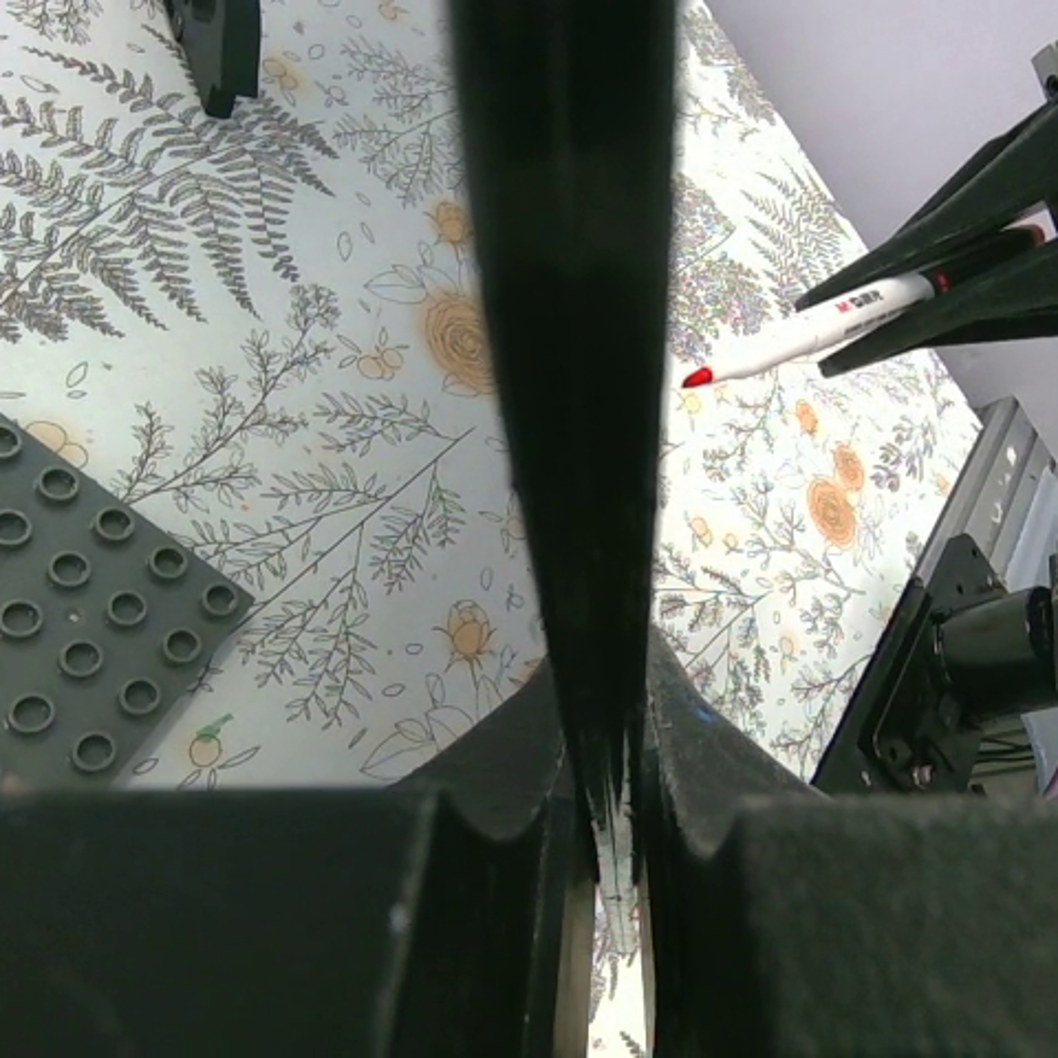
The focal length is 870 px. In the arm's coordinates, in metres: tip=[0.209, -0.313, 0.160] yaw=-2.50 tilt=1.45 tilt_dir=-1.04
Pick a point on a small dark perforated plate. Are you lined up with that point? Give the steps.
Small dark perforated plate: pixel (80, 618)
Where the gripper would land if lowered straight down: (304, 790)
Gap right in the picture ≈ -0.067 m
Gap up in the picture ≈ 0.029 m
Picture right, in the arm's axes = (cos(yaw), sin(yaw)) = (cos(-2.50), sin(-2.50)) = (-0.801, -0.598)
Picture up, in the arm's axes = (-sin(yaw), cos(yaw)) = (0.598, -0.801)
Move = gap right * picture right + gap up * picture up = -0.067 * (-0.801, -0.598) + 0.029 * (0.598, -0.801) = (0.071, 0.017) m
Goal = tip + move = (0.209, -0.313) + (0.071, 0.017) = (0.280, -0.296) m
Distance to move = sqrt(0.071^2 + 0.017^2) = 0.073 m
Lined up (within 0.02 m)? 0.073 >= 0.02, so no
